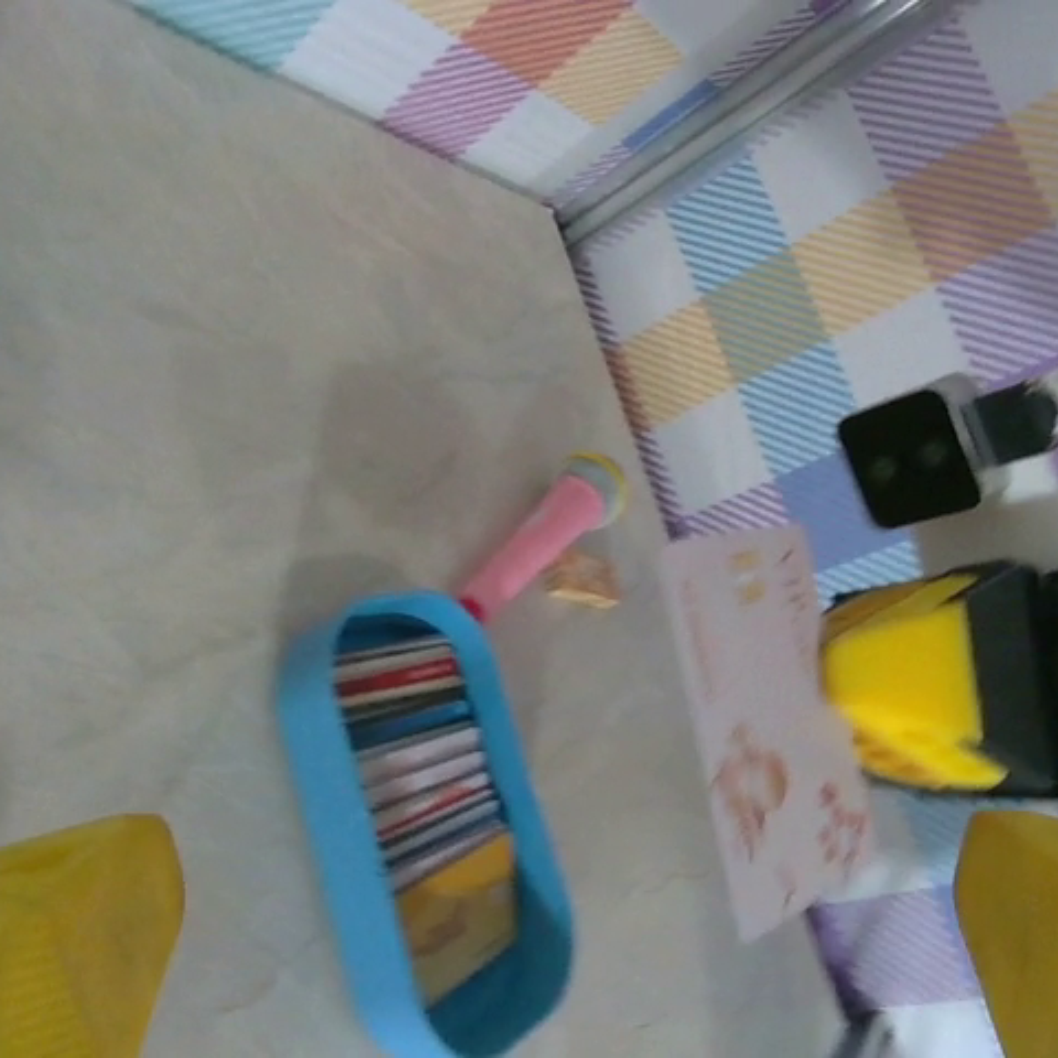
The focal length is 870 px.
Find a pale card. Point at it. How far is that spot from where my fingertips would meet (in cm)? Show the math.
Where the fingertips would meet: pixel (565, 859), depth ≈ 9.3 cm
Pale card: pixel (759, 737), depth ≈ 19.7 cm
Forward = object depth - fingertip depth = 19.7 - 9.3 = 10.4 cm
Right of the fingertips ≈ 4.5 cm
Down from the fingertips ≈ 1.2 cm
Straight-line distance = sqrt(forward^2 + right^2 + down^2) = sqrt(10.4^2 + 4.5^2 + 1.2^2) = 11.4 cm
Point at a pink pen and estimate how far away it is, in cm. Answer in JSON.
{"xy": [534, 543], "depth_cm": 51.5}
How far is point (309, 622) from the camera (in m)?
0.393
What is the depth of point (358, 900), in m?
0.328
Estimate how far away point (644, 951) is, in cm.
49.8
